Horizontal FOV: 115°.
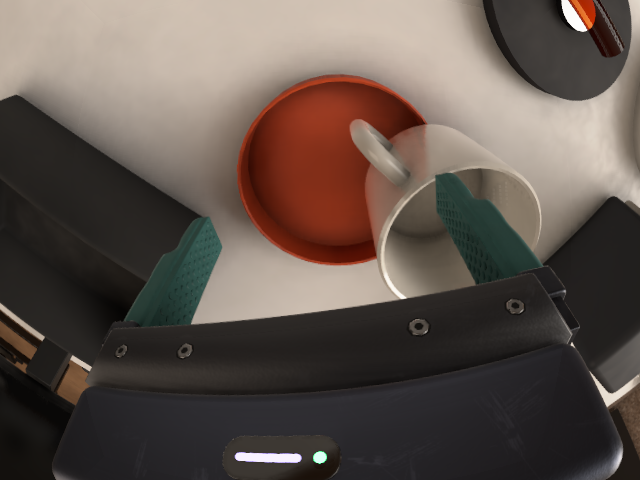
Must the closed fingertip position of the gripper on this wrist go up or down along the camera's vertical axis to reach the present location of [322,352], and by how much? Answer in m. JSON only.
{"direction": "down", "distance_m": 0.035}

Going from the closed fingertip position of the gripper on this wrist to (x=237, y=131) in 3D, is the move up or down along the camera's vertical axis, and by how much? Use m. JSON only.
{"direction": "up", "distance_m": 0.082}

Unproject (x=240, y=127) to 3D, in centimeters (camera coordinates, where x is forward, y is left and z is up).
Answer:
(26.2, 6.9, 9.8)

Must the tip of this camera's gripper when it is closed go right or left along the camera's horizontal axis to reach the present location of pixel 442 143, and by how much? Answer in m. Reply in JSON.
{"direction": "right", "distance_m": 0.074}

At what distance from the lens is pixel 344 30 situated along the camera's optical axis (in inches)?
8.47

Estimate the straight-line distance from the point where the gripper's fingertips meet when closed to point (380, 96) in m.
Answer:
0.146

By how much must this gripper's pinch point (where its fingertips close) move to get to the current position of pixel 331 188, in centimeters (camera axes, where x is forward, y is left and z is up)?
(13.8, -1.0, 3.4)

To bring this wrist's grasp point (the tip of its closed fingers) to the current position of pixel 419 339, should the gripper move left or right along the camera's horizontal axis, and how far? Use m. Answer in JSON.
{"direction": "right", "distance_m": 0.018}

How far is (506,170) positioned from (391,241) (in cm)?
11.9

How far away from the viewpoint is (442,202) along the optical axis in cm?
13.3

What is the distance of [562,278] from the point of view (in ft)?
0.982

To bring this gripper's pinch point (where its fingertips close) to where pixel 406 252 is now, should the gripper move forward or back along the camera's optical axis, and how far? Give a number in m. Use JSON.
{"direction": "forward", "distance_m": 0.101}

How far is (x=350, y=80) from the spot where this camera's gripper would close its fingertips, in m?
0.118

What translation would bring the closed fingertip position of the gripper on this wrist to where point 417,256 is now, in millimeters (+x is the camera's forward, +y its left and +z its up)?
(101, -79, -27)

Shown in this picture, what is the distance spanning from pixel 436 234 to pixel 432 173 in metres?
0.132

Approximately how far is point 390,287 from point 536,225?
103 millimetres

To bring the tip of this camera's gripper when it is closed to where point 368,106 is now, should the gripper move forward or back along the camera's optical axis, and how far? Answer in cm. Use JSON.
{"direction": "forward", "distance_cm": 9.5}

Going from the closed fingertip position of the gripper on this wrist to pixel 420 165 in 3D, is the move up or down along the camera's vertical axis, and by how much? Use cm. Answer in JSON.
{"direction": "up", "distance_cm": 2.8}

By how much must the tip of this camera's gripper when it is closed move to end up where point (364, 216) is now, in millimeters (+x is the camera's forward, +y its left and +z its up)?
(154, -42, 9)

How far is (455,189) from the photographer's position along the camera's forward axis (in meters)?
0.123
